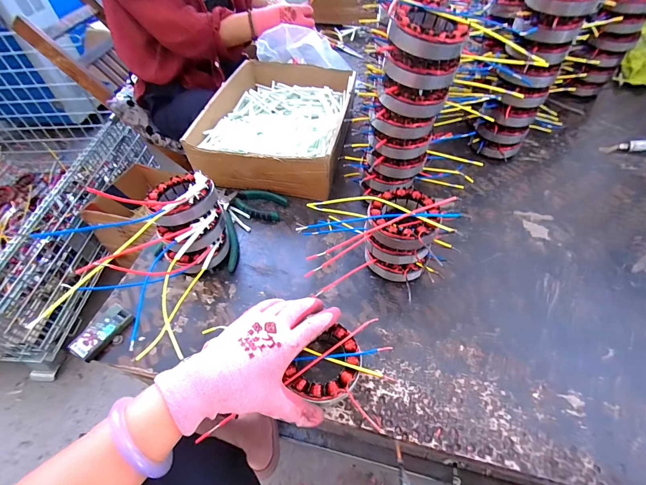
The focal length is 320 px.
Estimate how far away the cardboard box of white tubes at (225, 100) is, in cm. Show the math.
Edges: (186, 132), (340, 154)
Physical span ≈ 30.2 cm
Apparent span = √((340 - 186)² + (154 - 132)²) = 156 px
Distance from the camera = focal length · physical span / apparent span = 320 · 30.2 / 156 = 61.9 cm
